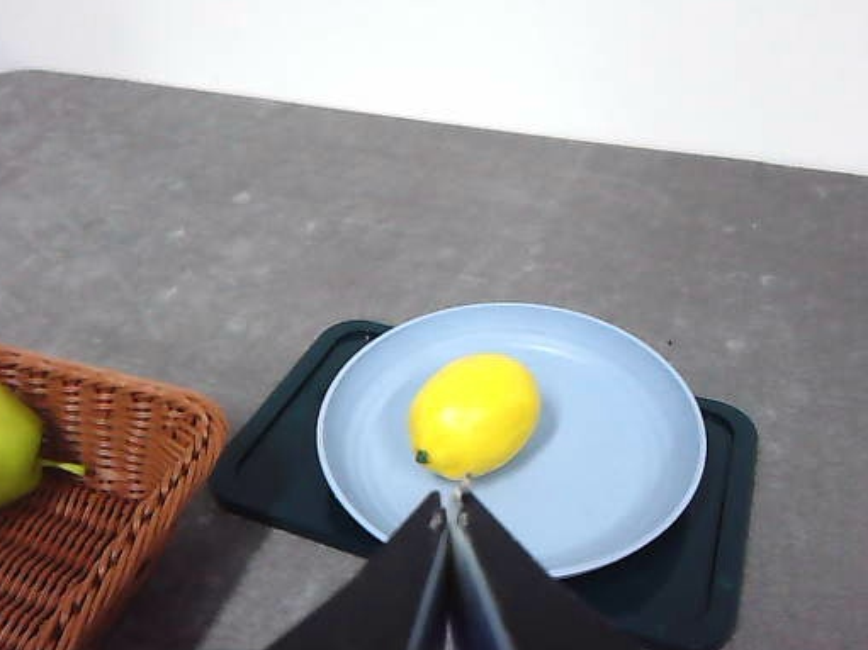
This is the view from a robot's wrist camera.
Q1. To centre the light blue plate at <624, 452> in the shot, which way should the camera pan, right or left?
A1. right

Q2. For the shortest reach from an image edge to the brown wicker basket at <99, 487>, should the arm enter from the left or right edge?
A2. left

